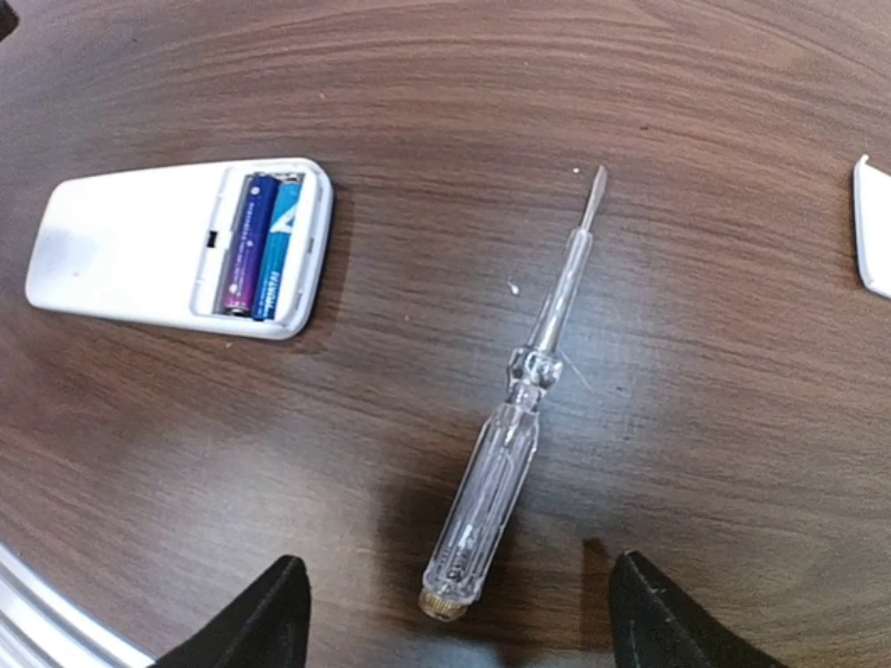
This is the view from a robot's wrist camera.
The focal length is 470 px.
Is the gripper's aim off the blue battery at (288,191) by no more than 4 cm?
nope
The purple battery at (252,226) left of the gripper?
yep
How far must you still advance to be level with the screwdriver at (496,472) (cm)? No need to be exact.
roughly 3 cm
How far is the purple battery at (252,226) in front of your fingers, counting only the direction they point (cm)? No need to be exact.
roughly 7 cm
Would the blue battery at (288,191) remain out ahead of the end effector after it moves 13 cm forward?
nope
